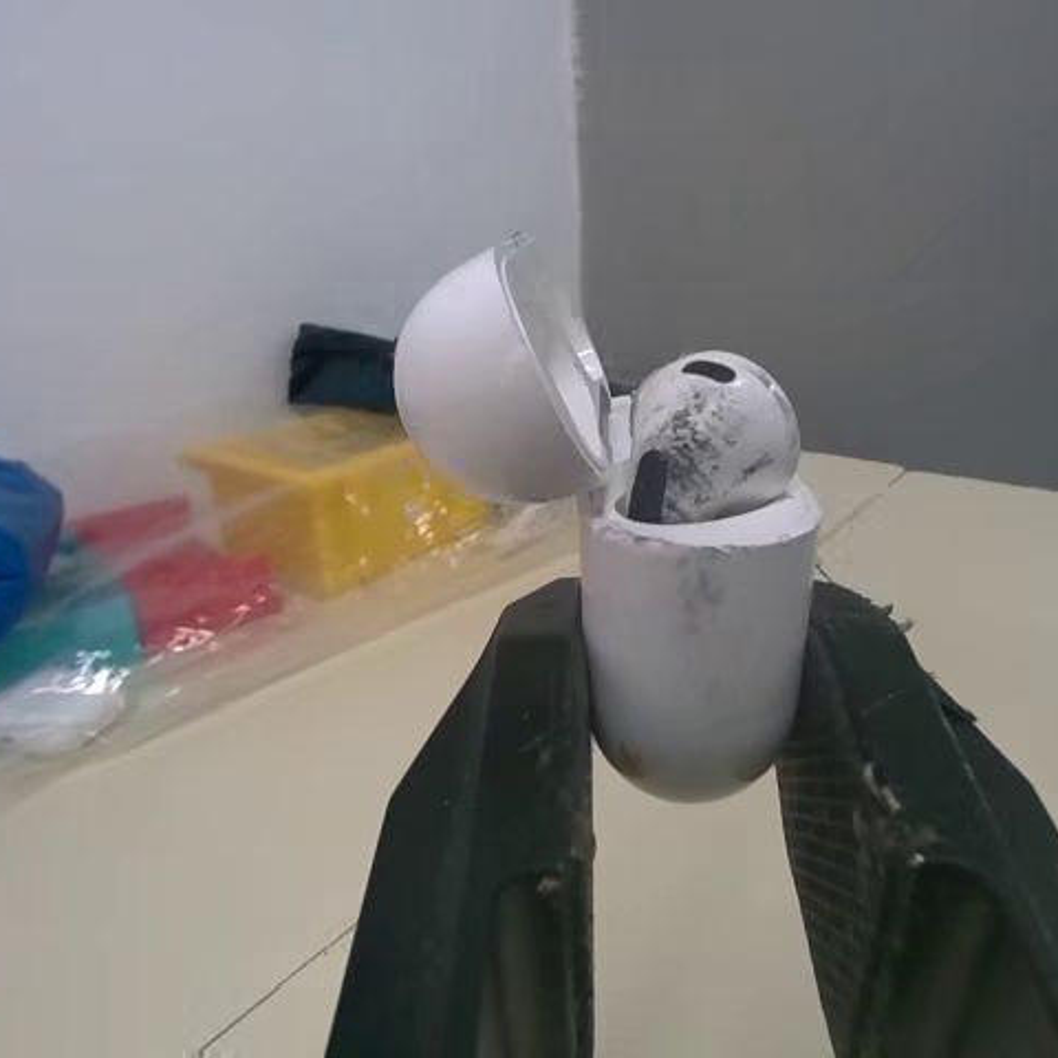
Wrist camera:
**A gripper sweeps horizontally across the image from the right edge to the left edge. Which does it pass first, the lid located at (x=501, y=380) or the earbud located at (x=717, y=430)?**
the earbud

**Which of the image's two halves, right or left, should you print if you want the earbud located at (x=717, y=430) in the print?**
right

